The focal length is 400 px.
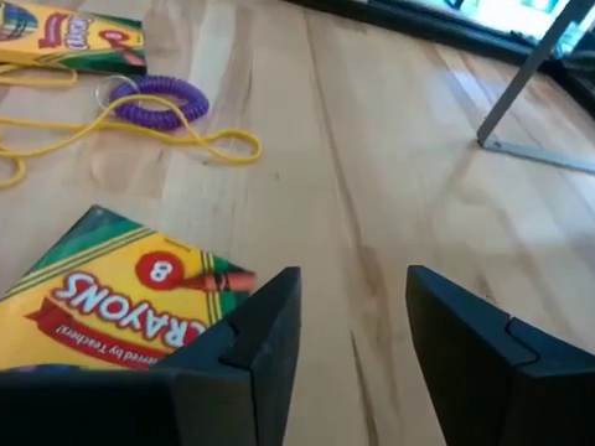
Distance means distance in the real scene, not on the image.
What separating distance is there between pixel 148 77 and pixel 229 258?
5.62 inches

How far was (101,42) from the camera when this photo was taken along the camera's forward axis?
26.1 cm

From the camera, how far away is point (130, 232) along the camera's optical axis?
17.2cm

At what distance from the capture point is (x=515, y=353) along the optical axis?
6.0 centimetres

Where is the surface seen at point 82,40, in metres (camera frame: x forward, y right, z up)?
(0.258, -0.132, 0.113)

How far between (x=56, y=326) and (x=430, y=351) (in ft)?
0.390

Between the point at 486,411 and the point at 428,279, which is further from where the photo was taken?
the point at 428,279

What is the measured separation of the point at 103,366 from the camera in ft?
0.436

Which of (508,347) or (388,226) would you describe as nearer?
(508,347)

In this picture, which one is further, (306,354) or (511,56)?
(511,56)

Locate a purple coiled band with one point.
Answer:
(154, 96)

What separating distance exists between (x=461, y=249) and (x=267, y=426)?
0.192 meters

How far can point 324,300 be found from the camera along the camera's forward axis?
18.4cm

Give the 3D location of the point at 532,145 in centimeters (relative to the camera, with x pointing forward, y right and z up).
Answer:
(35.4, 21.5, 7.1)

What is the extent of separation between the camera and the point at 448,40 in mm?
478

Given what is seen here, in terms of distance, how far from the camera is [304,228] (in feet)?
0.695

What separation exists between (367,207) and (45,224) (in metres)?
0.158

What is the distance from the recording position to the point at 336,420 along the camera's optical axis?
14.9cm
